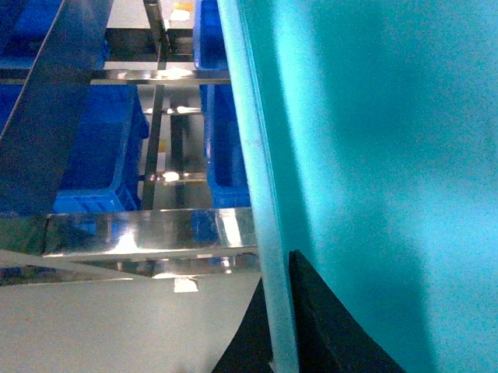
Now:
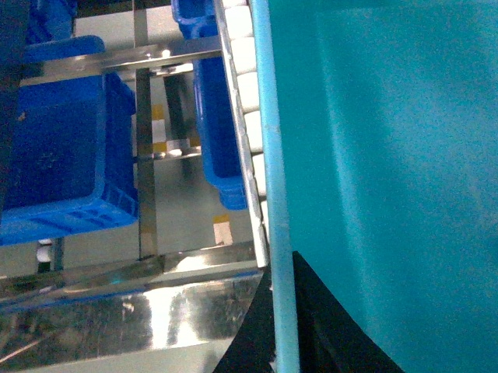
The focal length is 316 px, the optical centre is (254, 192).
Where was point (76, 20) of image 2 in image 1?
[106, 62]
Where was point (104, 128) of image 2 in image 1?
[126, 140]
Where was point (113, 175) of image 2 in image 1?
[126, 178]
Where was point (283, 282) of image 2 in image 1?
on the gripper
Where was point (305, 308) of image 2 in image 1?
on the gripper
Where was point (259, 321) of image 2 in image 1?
on the gripper
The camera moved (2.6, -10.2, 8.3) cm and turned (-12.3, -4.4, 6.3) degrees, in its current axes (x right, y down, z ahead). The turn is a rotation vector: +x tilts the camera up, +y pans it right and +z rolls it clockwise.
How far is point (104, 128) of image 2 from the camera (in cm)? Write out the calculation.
Match in image 1: (126, 140)
Lens distortion: small
Corrected for the turn = (126, 140) rotated by (12.3, 4.4, -6.3) degrees = (139, 83)
Shift in y = 83 - 128 = -45 px
Pixels from centre = 83 - 192 = -109 px
Depth = (focal length · move down - pixels from centre · move ahead) / shift = (316 · (-10.2) - (-109) · 8.3) / (-45) = (-3223.2 - (-904.7)) / (-45) = -2318.5 / (-45) = 51.5 cm
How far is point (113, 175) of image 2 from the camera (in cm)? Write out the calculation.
Match in image 1: (126, 178)
Lens distortion: small
Corrected for the turn = (126, 178) rotated by (12.3, 4.4, -6.3) degrees = (146, 123)
Shift in y = 123 - 175 = -52 px
Pixels from centre = 123 - 192 = -69 px
Depth = (focal length · move down - pixels from centre · move ahead) / shift = (316 · (-10.2) - (-69) · 8.3) / (-52) = (-3223.2 - (-572.7)) / (-52) = -2650.5 / (-52) = 51.0 cm
